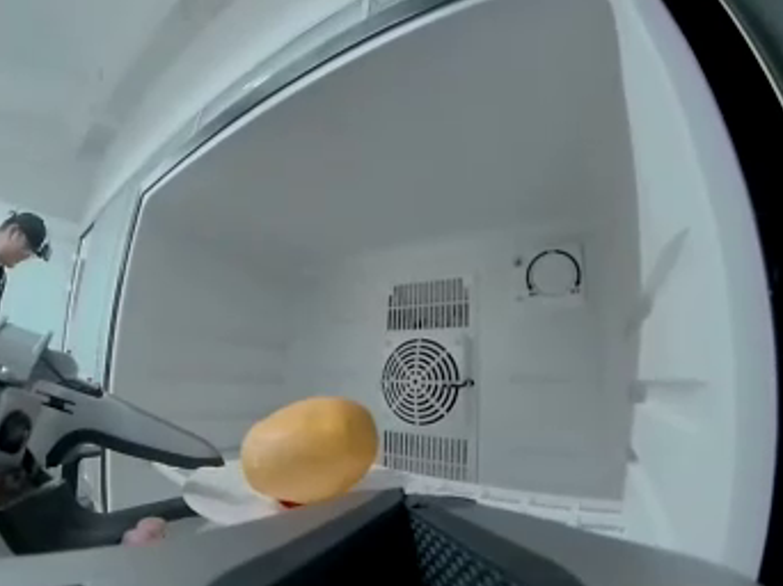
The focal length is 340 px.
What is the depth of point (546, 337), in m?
0.27
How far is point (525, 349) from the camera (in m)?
0.27
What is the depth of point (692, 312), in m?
0.08
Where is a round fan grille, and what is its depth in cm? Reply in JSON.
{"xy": [422, 374], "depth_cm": 31.7}
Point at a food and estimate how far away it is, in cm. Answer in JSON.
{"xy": [314, 447], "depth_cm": 17.7}
